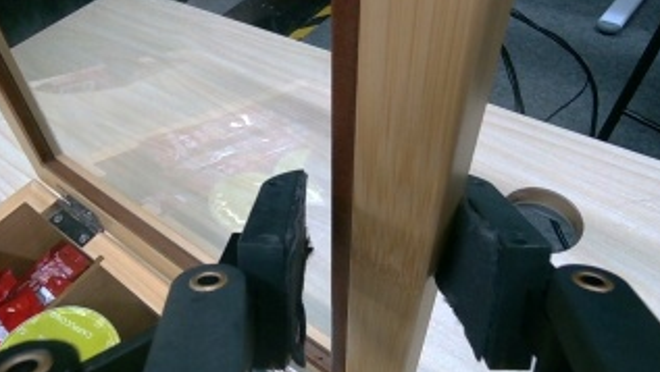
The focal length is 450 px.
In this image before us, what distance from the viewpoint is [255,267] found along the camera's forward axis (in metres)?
0.073

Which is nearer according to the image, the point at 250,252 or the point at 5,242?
the point at 250,252

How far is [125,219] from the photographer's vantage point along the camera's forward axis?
0.216 m

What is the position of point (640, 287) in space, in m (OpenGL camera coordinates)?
(0.172, -0.057, -0.250)

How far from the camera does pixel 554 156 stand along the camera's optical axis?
31.4cm

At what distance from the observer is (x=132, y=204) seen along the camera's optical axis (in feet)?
0.712

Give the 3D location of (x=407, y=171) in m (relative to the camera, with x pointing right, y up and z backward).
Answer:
(0.013, 0.002, -0.074)

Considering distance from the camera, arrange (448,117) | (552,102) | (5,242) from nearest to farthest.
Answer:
(448,117) < (5,242) < (552,102)

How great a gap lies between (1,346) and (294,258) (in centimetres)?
17.5

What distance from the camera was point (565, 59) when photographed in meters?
1.349

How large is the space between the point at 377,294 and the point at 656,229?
0.841 ft

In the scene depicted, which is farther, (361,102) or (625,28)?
(625,28)

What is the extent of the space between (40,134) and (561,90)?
1339mm

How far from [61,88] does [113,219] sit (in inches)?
2.50

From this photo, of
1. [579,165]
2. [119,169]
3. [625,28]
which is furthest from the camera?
[625,28]

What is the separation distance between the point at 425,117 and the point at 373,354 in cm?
6.9

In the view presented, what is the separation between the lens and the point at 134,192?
0.686 ft

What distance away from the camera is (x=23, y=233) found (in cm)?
24.6

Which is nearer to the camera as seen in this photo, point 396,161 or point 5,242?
point 396,161

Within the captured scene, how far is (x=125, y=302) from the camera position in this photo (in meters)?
0.213

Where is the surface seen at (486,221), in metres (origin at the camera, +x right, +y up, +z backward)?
(0.027, -0.006, -0.078)

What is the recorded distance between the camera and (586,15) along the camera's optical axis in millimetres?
1465

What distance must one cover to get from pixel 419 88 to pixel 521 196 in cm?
26.1
